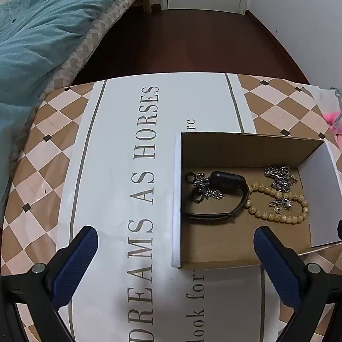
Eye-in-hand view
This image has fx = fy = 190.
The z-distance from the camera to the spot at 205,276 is 7.1 in.
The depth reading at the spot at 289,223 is 7.8 in.
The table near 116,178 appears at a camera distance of 9.2 in.
